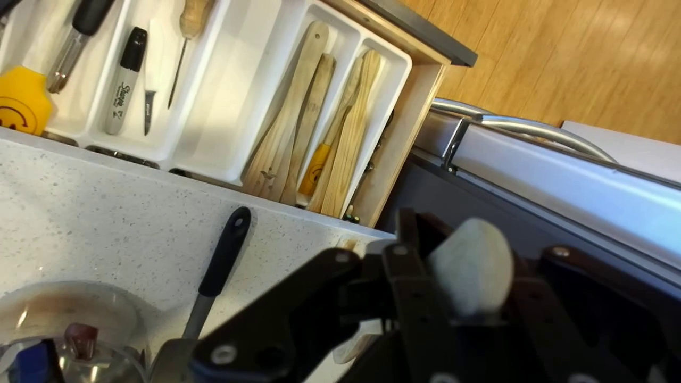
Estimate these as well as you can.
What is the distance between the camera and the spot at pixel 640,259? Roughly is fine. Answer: 0.38 metres
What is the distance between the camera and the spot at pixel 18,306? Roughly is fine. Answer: 0.37 metres
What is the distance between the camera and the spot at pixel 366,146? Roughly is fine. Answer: 0.65 metres
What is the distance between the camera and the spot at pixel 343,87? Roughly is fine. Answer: 0.62 metres
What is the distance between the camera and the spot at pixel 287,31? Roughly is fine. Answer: 0.55 metres
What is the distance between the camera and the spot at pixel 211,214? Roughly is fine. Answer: 0.45 metres
